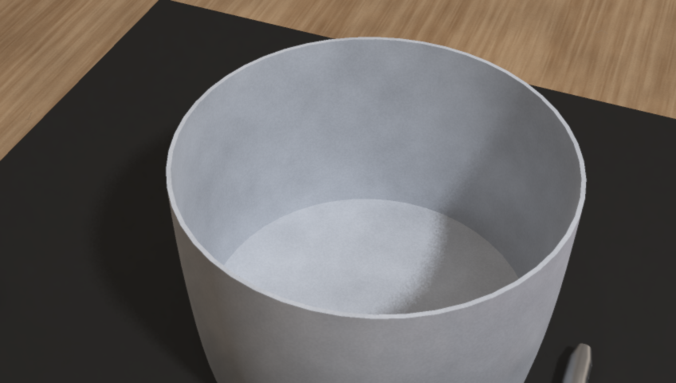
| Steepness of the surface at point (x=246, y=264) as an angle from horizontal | 0 degrees |
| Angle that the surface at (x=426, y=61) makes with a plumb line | 0 degrees |
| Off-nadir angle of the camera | 46 degrees |
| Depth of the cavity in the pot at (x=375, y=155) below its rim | 8.4 cm |
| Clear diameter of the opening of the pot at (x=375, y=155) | 14.0 cm |
